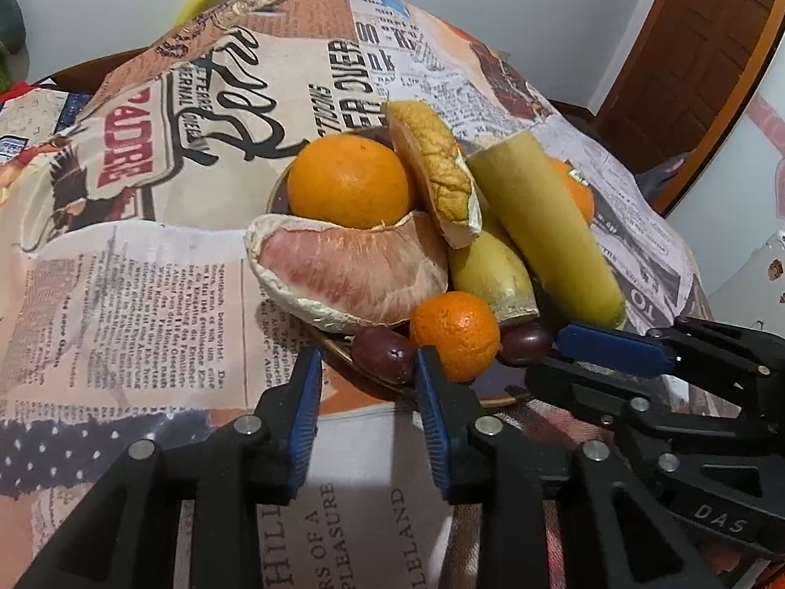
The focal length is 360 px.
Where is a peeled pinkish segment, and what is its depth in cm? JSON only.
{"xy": [341, 280], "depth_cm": 12.9}
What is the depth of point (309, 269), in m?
0.123
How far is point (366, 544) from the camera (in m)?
0.100
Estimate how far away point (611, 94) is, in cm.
169.1
